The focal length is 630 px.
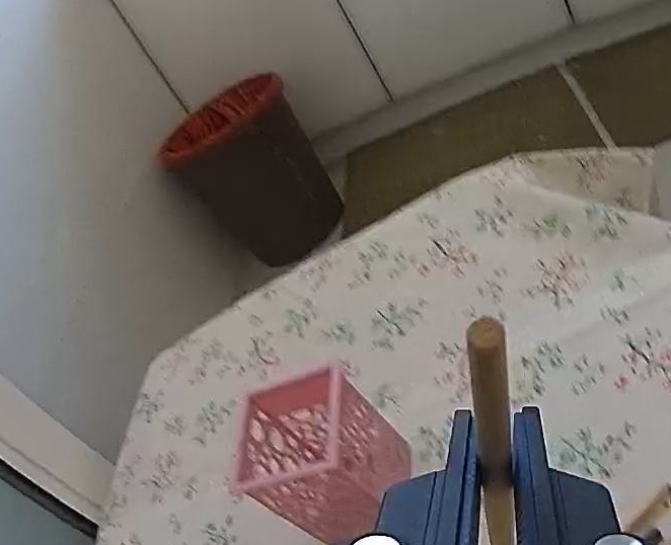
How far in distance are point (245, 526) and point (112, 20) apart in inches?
40.86

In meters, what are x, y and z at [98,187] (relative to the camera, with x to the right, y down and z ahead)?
(-0.398, -0.136, 0.978)

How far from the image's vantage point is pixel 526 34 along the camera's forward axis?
1.152m

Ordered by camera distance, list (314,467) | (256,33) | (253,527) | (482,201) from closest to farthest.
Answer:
1. (314,467)
2. (253,527)
3. (482,201)
4. (256,33)

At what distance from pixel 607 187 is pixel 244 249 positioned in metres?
0.893

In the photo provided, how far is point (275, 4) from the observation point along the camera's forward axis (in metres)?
1.140

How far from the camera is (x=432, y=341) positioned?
491 mm

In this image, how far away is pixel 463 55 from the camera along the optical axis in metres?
1.195

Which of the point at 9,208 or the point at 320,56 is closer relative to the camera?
the point at 9,208

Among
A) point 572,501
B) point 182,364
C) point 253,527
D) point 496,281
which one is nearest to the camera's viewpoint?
point 572,501

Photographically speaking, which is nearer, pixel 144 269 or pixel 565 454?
pixel 565 454

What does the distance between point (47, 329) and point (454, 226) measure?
56.5 centimetres

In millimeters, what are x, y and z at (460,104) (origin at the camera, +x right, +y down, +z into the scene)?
(257, -358, 1280)

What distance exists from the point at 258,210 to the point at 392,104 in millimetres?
385

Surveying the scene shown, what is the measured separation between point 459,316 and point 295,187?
2.255 ft

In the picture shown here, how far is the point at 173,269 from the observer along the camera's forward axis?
3.601 feet

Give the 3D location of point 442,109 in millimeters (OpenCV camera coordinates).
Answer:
(220, -348, 1293)

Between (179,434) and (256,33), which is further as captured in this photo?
(256,33)

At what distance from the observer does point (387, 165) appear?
1258 mm

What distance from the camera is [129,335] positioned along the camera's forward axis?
0.929 metres

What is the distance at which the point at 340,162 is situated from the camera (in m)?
1.377

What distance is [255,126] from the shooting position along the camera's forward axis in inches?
40.57

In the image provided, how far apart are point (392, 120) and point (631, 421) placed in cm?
105.4
